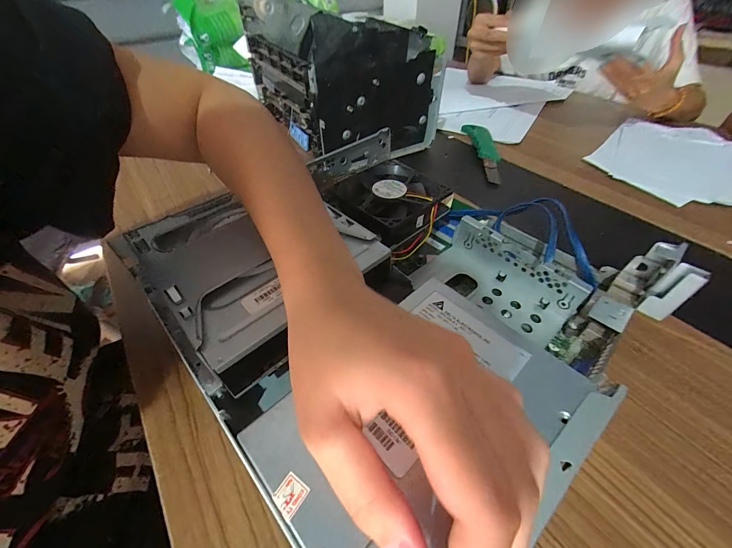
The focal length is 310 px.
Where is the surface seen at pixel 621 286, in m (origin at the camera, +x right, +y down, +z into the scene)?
(0.225, 0.011, 0.273)

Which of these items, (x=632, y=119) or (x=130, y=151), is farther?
(x=632, y=119)

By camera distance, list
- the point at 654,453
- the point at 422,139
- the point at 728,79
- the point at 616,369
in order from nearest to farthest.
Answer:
1. the point at 654,453
2. the point at 616,369
3. the point at 422,139
4. the point at 728,79

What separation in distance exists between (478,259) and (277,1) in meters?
0.617

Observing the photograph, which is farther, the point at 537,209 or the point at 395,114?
the point at 395,114

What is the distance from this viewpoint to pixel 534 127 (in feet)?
1.988

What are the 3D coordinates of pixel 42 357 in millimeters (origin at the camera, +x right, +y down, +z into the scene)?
(-211, 54, 202)

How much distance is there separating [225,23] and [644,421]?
960mm

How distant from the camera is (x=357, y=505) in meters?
0.100

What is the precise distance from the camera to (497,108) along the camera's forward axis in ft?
2.137

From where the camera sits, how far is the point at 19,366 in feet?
0.609

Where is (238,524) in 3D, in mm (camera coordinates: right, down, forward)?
(-80, 156, 193)

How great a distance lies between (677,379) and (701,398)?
0.018 metres

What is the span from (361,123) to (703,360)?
47.7cm

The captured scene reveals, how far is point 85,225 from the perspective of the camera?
24.6 cm

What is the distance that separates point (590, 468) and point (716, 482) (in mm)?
82

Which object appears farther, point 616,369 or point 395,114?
point 395,114

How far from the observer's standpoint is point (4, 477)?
180 mm

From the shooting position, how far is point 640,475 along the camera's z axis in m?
0.209

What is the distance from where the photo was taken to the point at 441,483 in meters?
0.087

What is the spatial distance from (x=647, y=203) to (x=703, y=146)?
232mm

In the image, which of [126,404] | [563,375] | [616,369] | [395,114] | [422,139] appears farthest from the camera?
[422,139]

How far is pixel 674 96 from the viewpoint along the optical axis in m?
0.526
